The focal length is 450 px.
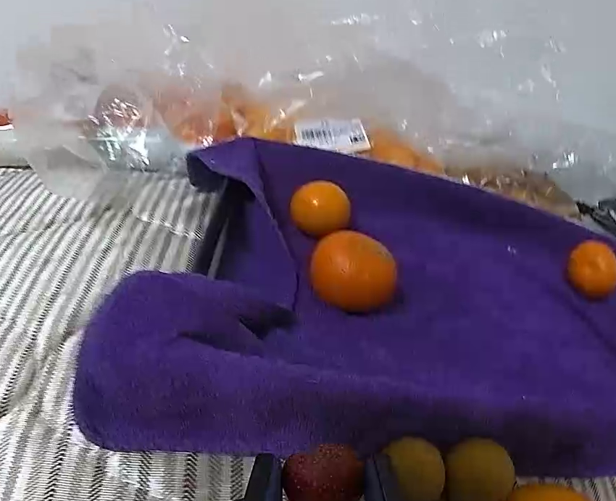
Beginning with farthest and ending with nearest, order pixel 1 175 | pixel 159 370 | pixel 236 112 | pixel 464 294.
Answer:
pixel 236 112
pixel 1 175
pixel 464 294
pixel 159 370

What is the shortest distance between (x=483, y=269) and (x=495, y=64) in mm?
223

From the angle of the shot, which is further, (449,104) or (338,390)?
(449,104)

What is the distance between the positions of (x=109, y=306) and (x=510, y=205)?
28.7 centimetres

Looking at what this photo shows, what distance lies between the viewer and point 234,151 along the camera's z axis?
0.264m

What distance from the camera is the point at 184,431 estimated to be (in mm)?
130

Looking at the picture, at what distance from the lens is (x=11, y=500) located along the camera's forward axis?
0.341 feet

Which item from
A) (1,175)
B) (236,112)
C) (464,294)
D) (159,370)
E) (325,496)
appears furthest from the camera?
(236,112)

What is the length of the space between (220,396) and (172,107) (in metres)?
0.246

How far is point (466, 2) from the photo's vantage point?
1.283 feet

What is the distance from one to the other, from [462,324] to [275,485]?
0.154 meters

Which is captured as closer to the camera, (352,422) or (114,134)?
(352,422)

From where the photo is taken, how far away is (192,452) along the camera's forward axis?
0.446 ft

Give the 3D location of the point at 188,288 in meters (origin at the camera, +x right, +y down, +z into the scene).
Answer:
(-0.039, 0.012, 0.143)

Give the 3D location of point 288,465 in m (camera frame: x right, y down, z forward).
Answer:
(-0.006, 0.057, 0.110)

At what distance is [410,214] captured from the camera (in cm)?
30.4

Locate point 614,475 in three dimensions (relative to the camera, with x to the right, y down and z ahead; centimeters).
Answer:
(14.8, 9.8, 15.4)

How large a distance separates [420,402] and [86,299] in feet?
0.507

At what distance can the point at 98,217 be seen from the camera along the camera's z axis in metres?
0.252

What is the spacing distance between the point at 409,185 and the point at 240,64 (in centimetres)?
20.0

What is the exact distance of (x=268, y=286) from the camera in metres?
0.208

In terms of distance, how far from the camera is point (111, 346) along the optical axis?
12.6 cm

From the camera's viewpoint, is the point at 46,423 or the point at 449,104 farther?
the point at 449,104
